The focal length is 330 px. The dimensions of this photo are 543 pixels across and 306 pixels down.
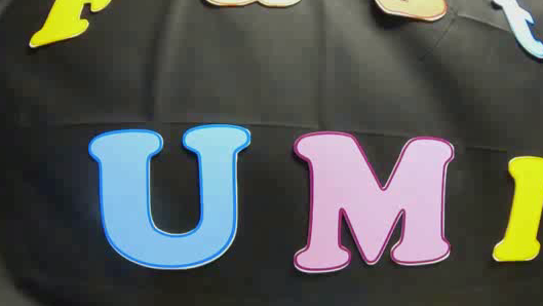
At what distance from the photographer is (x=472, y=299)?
590 millimetres

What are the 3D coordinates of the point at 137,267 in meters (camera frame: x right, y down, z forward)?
(-0.277, 0.252, 0.587)

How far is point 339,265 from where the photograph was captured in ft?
1.939

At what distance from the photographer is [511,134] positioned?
64.3 centimetres

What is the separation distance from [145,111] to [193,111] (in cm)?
10.0

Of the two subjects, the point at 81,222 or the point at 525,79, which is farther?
the point at 525,79

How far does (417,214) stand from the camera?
0.600m

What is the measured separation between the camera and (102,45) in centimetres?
66.3

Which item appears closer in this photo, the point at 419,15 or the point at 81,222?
the point at 81,222

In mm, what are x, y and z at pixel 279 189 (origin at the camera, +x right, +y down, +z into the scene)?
(15, 76, 605)

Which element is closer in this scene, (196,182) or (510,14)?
(196,182)

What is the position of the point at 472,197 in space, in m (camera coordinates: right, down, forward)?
(0.435, 0.092, 0.610)

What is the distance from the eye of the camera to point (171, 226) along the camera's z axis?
1.914 feet

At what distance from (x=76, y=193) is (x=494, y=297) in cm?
99.4

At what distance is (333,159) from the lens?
0.614 m

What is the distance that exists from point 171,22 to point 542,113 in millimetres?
969

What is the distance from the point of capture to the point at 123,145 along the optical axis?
1.990 feet

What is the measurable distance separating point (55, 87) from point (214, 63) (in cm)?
37.6

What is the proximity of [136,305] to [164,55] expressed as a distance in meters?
0.611

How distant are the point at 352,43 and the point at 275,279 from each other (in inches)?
23.42

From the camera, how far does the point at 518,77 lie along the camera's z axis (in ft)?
2.262
